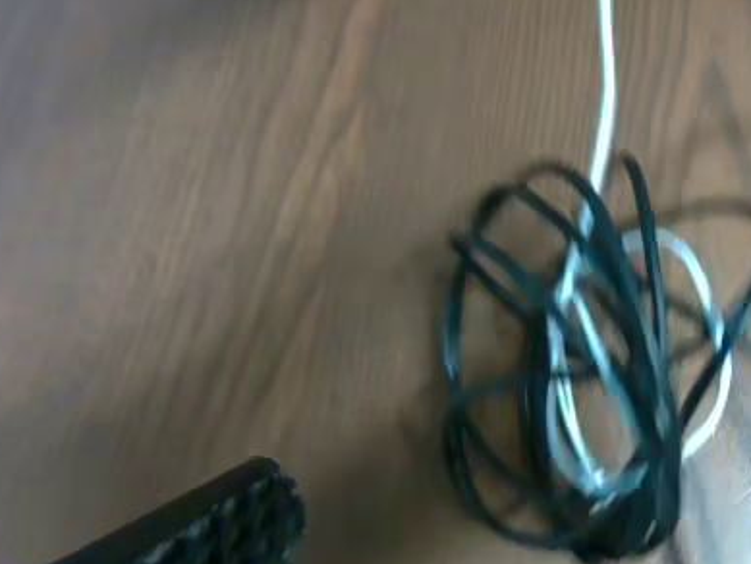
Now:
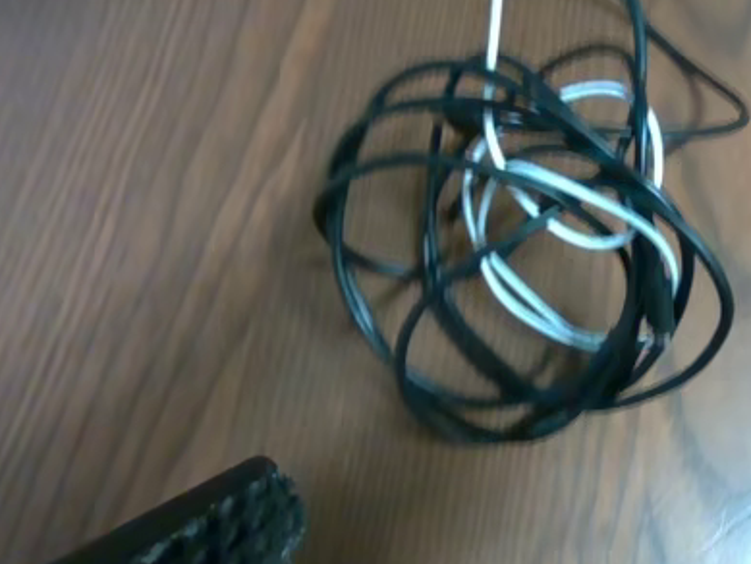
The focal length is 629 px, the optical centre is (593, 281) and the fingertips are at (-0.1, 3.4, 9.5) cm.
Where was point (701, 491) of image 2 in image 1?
[741, 440]
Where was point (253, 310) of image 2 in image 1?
[322, 271]
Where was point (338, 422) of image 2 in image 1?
[400, 367]
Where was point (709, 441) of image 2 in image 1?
[749, 394]
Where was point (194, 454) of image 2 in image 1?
[275, 397]
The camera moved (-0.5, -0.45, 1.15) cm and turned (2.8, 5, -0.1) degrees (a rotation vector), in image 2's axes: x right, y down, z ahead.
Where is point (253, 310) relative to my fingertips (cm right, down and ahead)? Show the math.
In image 1: (322, 271)
Lens distortion: small, but the point shifts too little to triangulate reliably
Depth by eye ≈ 28.3 cm
Right of the camera = (x - centre x) · depth / focal length = (253 - 593) · 28.3 / 629 = -15.3 cm
Down from the camera = (y - centre y) · depth / focal length = (310 - 281) · 28.3 / 629 = 1.3 cm
Offset = (right, down, depth) - fingertips = (-15.3, 1.3, 28.3) - (-0.1, 3.4, 9.5) = (-15.2, -2.1, 18.8) cm
If I closed now, would that point be between the fingertips? no
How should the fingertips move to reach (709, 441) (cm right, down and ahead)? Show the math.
In image 1: (749, 394)
Lens distortion: small
Corrected for the turn = (749, 394) rotated by (-2.8, -5, 0.1) degrees = (693, 424)
Parallax in y = 424 - 441 = -17 px
Pixels from centre = 424 - 281 = 143 px
Depth = (focal length · move down - pixels from centre · move ahead) / parallax = (629 · (-0.45) - 143 · 1.15) / (-17) = (-283.05 - 164.45) / (-17) = -447.5 / (-17) = 26.3 cm
Right of the camera = (x - centre x) · depth / focal length = (709 - 593) · 26.3 / 629 = 4.9 cm
Down from the camera = (y - centre y) · depth / focal length = (441 - 281) · 26.3 / 629 = 6.7 cm
Offset = (right, down, depth) - fingertips = (4.9, 6.7, 26.3) - (-0.1, 3.4, 9.5) = (5.0, 3.3, 16.8) cm
If I closed now, would that point be between the fingertips? no
